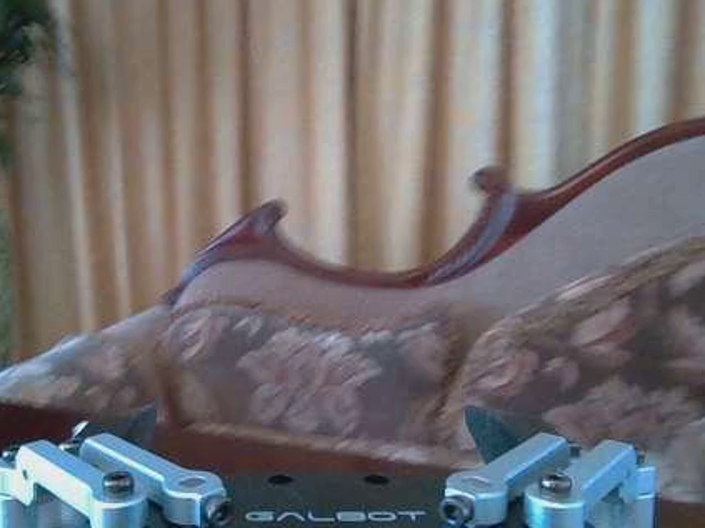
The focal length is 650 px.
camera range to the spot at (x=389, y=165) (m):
2.19
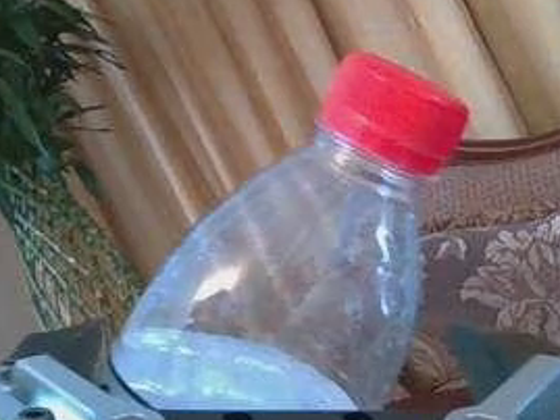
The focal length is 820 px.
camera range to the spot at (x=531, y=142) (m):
1.72
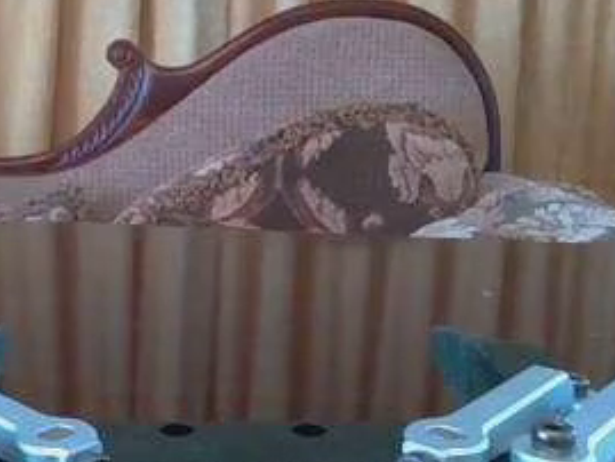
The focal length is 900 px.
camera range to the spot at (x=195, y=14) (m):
2.32
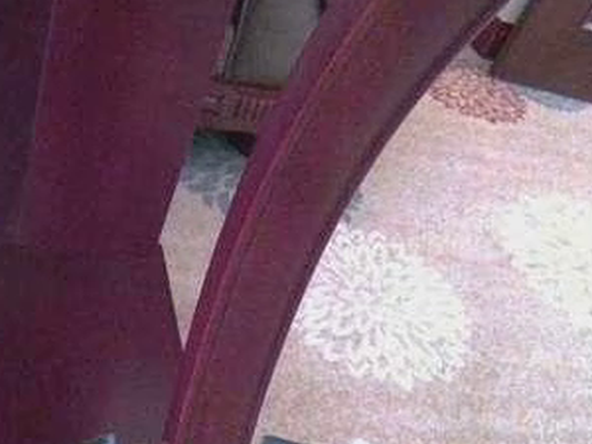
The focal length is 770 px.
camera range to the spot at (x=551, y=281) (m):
1.42
